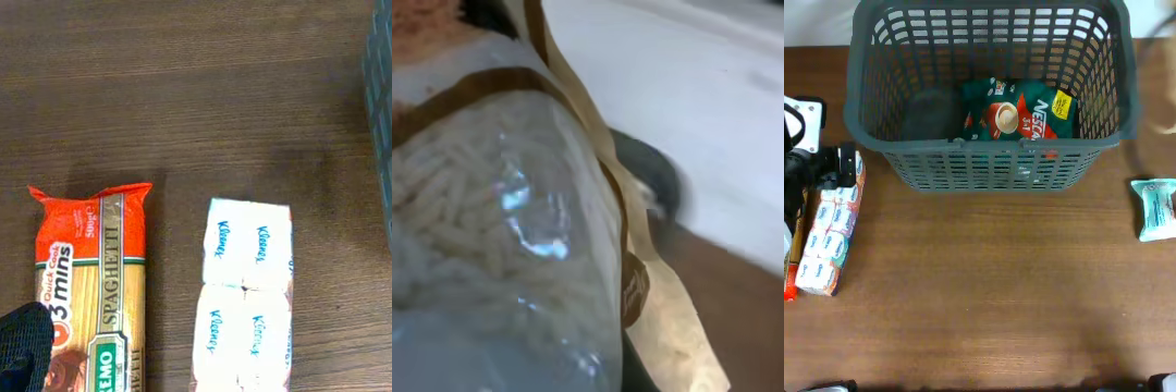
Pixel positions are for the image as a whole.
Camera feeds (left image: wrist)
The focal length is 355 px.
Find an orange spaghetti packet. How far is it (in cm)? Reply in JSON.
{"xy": [95, 282], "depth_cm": 25.3}
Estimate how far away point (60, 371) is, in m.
0.238
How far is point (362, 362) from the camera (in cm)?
26.1
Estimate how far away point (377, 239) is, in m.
0.286
